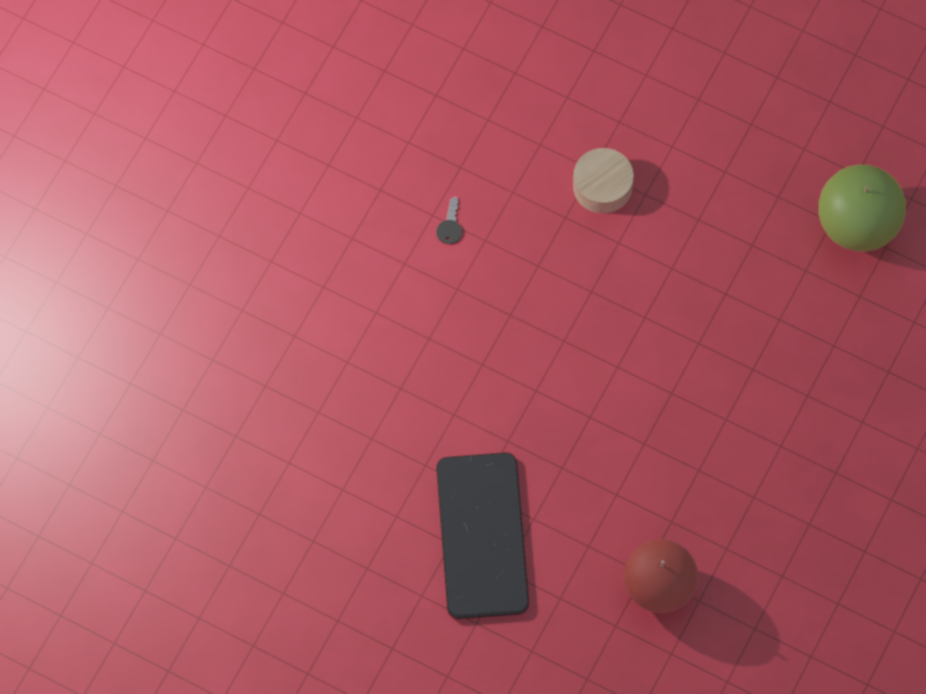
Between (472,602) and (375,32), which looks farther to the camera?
(375,32)

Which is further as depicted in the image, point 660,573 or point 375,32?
point 375,32

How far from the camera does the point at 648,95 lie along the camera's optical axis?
3230mm

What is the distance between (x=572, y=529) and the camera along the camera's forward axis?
307.8 cm

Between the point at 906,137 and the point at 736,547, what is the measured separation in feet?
1.385

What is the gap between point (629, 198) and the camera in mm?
3192

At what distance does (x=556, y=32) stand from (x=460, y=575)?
53.2cm

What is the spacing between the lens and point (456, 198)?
3.192 m

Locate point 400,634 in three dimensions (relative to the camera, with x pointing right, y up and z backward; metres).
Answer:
(-0.053, -0.247, -3.044)

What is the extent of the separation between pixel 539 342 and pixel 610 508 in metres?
0.166

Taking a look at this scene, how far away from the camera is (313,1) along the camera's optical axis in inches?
128.69

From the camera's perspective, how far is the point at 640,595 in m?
3.010

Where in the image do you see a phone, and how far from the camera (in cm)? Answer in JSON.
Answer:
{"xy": [482, 535], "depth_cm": 306.8}

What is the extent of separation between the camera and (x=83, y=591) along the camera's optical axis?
306.2 centimetres

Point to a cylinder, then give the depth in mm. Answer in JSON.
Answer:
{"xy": [603, 180], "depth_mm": 3173}

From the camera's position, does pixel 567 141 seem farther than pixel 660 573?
Yes

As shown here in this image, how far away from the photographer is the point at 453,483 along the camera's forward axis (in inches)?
121.48

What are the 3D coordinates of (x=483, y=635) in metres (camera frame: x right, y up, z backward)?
(0.018, -0.247, -3.043)

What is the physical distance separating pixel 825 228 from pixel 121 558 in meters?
0.683
